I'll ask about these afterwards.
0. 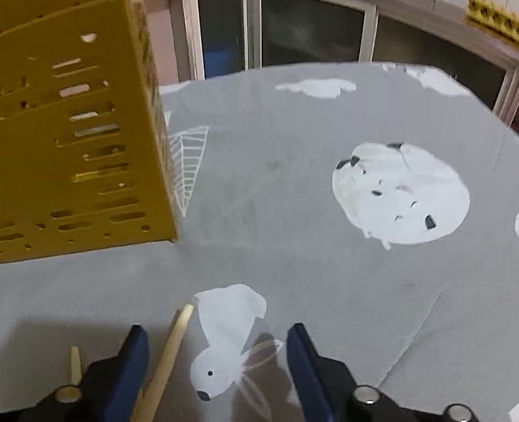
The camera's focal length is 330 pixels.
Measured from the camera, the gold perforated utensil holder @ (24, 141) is 11.6cm away.
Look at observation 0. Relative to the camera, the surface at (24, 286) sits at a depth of 15.2cm.
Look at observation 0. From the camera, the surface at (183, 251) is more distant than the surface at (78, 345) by 4.1cm.
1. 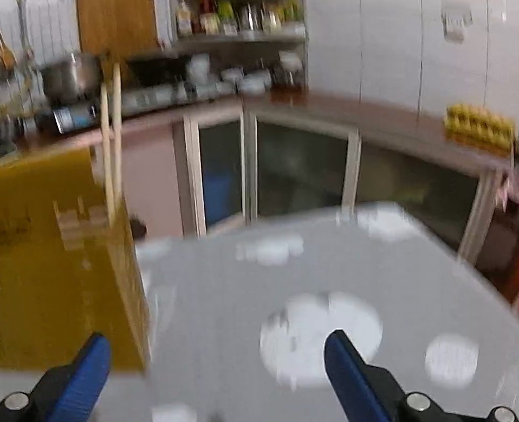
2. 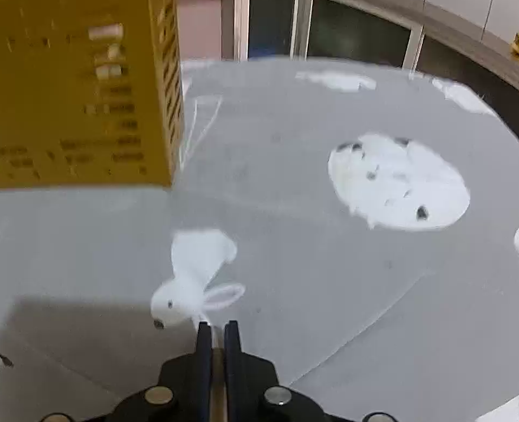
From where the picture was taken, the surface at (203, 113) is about 24.5cm away.
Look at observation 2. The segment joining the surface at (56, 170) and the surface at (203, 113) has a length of 11.6cm.
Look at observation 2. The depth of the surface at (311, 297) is 14.9cm.
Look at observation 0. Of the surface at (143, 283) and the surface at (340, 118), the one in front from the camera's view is the surface at (143, 283).
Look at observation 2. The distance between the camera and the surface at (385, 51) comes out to 106.0cm.
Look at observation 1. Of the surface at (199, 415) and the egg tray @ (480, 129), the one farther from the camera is the egg tray @ (480, 129).
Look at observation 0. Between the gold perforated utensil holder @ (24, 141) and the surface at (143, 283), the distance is 9.1cm.
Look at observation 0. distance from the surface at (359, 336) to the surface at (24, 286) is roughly 18.2cm
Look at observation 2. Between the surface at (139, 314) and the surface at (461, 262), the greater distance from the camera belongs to the surface at (461, 262).
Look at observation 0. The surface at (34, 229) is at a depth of 15.1cm.
